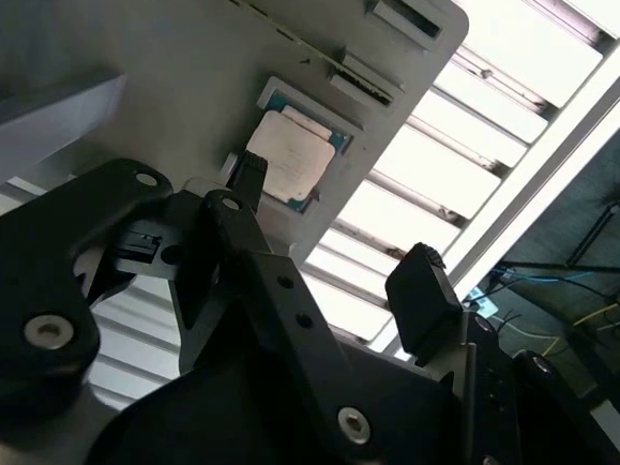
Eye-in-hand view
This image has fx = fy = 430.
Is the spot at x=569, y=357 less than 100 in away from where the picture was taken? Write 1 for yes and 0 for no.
1

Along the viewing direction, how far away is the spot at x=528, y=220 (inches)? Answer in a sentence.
The distance from the camera to the spot at x=528, y=220 is 10.6 in.

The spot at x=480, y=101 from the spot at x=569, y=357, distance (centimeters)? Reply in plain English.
Straight-line distance, the spot at x=480, y=101 to the spot at x=569, y=357: 147.8 cm.

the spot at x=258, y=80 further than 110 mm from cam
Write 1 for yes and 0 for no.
1

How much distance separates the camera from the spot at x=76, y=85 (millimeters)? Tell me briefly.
The spot at x=76, y=85 sits 195 mm from the camera.

